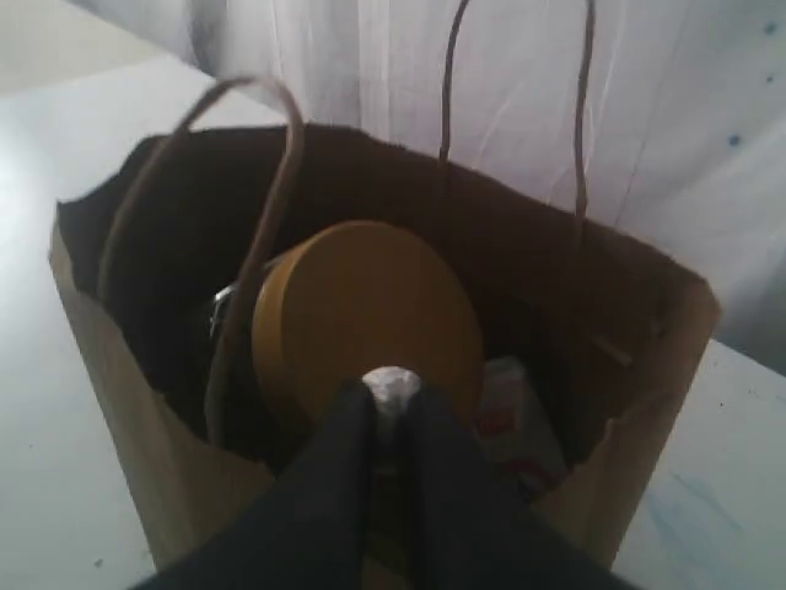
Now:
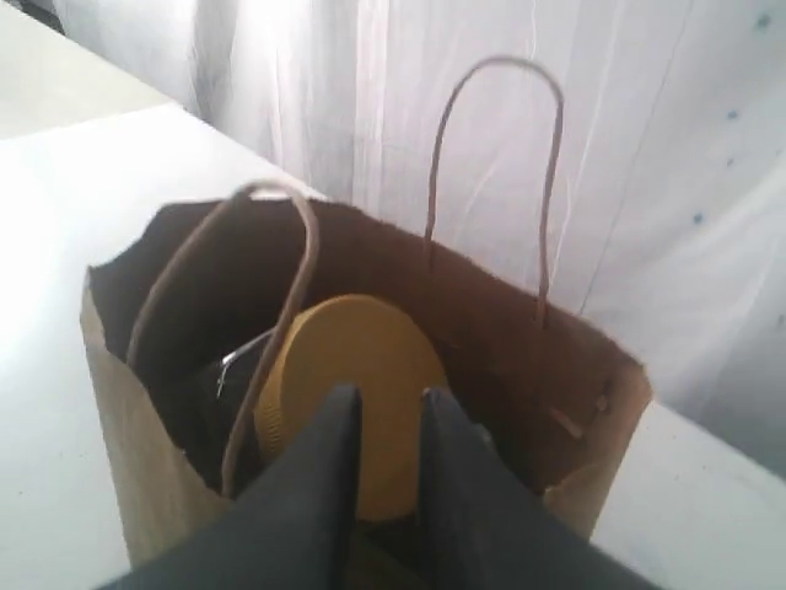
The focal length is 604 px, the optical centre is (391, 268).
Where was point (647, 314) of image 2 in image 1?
[680, 245]
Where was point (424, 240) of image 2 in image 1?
[438, 161]
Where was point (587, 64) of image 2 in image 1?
out of view
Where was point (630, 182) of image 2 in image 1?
[659, 103]
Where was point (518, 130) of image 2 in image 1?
[535, 56]
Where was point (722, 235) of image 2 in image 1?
[762, 153]
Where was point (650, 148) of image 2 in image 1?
[681, 62]
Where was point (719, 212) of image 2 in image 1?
[758, 128]
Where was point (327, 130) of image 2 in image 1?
[330, 75]
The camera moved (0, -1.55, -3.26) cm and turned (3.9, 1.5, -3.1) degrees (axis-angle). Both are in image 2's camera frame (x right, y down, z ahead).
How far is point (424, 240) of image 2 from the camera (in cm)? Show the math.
In image 1: (438, 161)
Lens distortion: small
Corrected for the turn = (438, 161) rotated by (-3.9, -1.5, 3.1) degrees = (426, 205)
Parallax in y = 205 - 240 = -35 px
Pixels from centre = 205 - 268 = -63 px
Depth = (focal length * move down - pixels from centre * move ahead) / parallax = (604 * (-1.55) - (-63) * (-3.26)) / (-35) = (-936.2 - 205.38) / (-35) = -1141.58 / (-35) = 32.6 cm
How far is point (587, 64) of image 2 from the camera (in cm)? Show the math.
In image 1: out of view, so can't triangulate
Estimated depth: about 63.9 cm
